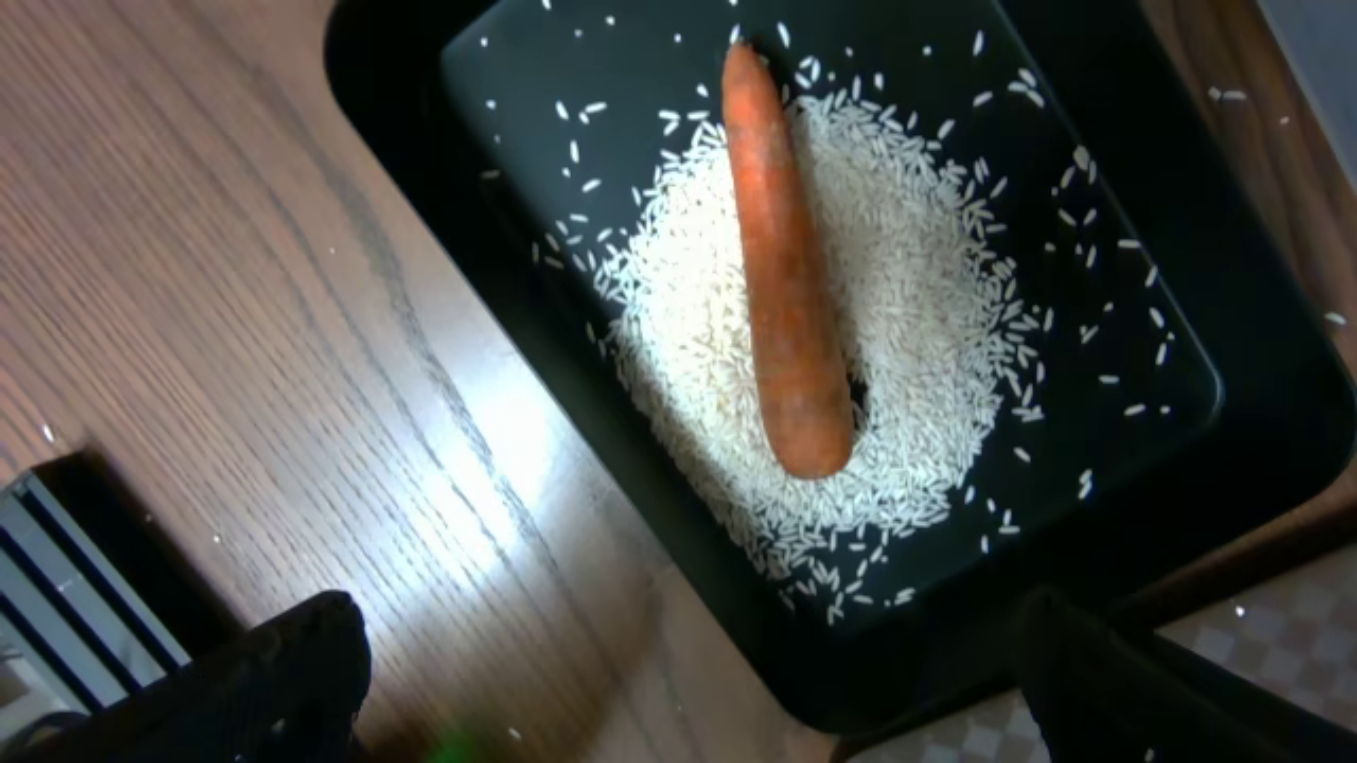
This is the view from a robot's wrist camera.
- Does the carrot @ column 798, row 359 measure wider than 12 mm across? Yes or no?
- yes
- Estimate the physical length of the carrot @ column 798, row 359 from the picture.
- approx. 131 mm
